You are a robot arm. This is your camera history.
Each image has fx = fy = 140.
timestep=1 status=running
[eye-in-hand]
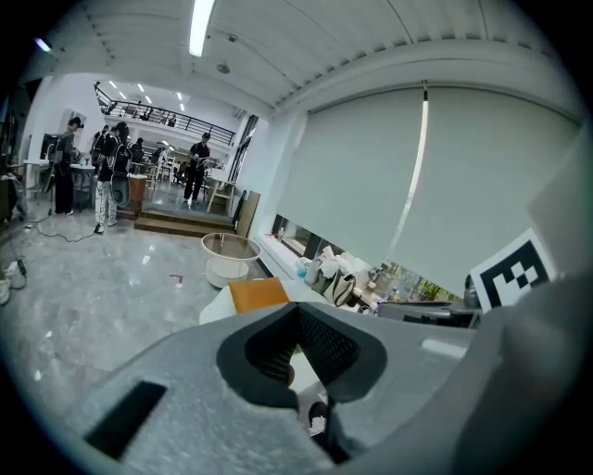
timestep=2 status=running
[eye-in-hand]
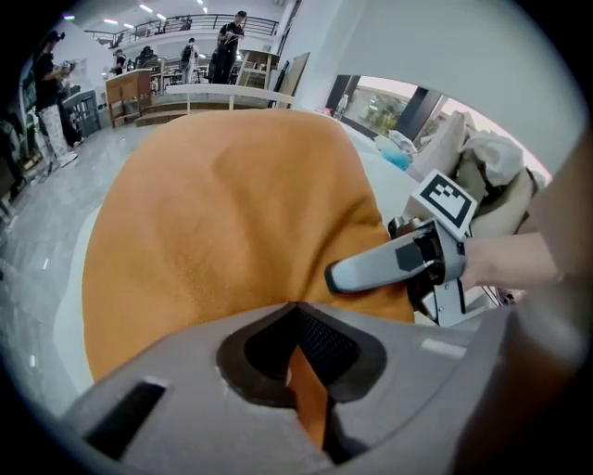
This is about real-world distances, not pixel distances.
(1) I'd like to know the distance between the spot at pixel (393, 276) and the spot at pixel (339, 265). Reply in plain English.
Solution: Roughly 0.04 metres.
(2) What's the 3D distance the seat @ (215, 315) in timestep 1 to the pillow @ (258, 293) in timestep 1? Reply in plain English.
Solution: ~0.32 metres
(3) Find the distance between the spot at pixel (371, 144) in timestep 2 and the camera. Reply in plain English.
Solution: 0.50 metres from the camera.
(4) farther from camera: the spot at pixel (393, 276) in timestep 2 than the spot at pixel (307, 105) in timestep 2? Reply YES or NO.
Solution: NO
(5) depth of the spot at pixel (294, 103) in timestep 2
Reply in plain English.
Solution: About 1.17 metres.
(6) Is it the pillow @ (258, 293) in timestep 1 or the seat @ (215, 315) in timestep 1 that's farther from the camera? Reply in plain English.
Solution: The pillow, by depth.
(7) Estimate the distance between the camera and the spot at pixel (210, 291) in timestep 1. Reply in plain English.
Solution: Somewhere near 1.20 metres.
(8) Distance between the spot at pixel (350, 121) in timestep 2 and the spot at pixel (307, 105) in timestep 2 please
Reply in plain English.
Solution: Around 0.49 metres, point to point.
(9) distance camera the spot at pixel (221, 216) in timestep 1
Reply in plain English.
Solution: Roughly 2.89 metres from the viewpoint.
